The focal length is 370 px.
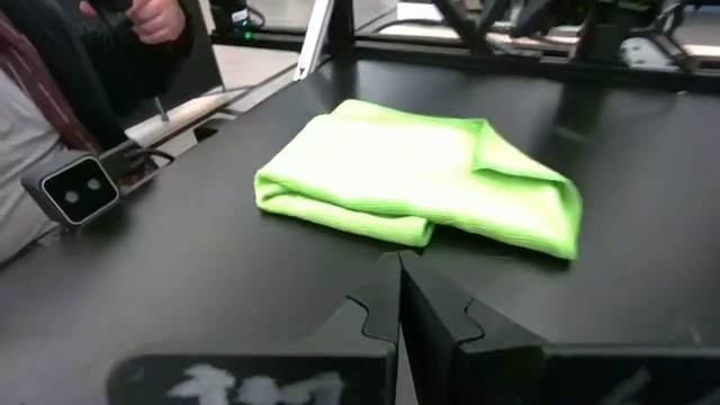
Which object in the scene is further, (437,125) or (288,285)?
(437,125)

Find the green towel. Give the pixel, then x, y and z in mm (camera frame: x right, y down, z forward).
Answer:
(416,179), at (43, -20, 286)

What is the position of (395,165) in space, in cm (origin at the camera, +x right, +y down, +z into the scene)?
(2.8, -3.2, 30.4)

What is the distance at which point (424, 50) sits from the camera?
1.728 feet

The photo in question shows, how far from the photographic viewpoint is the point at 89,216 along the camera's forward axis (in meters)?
0.287

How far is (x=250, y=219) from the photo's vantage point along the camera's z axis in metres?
0.284

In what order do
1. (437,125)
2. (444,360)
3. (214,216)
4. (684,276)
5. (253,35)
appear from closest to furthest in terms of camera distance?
(444,360)
(684,276)
(214,216)
(437,125)
(253,35)

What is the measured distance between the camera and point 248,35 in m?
0.661

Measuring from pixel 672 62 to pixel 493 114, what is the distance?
0.735 ft

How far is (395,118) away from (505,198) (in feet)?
0.494

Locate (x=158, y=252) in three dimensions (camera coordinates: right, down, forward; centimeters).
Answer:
(-14.7, 3.5, 26.2)

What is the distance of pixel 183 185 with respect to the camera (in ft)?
1.062

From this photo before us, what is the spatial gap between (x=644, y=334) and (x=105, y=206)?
0.384m

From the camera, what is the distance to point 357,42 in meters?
0.571

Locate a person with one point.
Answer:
(68, 78)

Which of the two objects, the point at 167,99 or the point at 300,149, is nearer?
the point at 300,149

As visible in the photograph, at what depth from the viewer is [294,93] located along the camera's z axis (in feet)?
1.521

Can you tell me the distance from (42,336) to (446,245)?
256 mm

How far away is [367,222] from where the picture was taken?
25.8 centimetres
